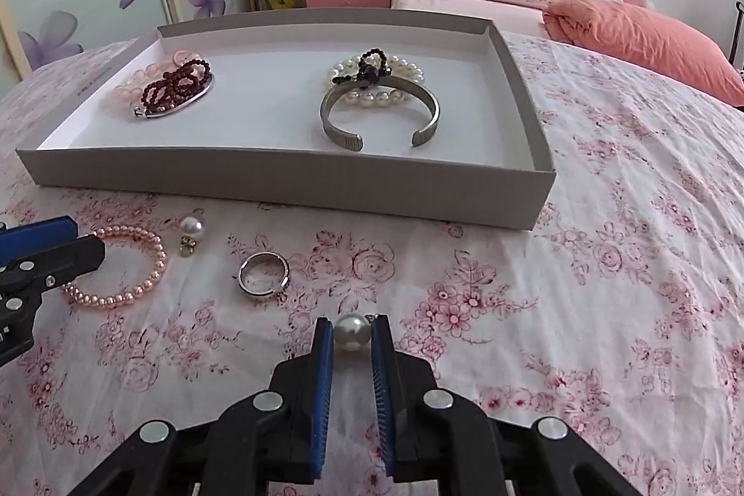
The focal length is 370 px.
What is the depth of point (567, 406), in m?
0.11
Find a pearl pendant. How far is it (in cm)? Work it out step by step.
Pixel: (351, 329)
Edge pixels: (352, 313), (352, 351)
Apparent size = 351 - 313 = 38 px
True size ≈ 1.3 cm
Depth = focal length × true size / apparent size = 370 × 1.3 / 38 = 12.7 cm
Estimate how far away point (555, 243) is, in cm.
15.3
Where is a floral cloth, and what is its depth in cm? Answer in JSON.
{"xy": [663, 310], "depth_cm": 12.4}
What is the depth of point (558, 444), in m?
0.06
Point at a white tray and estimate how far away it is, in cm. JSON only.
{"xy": [465, 171], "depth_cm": 13.6}
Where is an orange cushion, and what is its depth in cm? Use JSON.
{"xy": [636, 35], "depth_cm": 72.4}
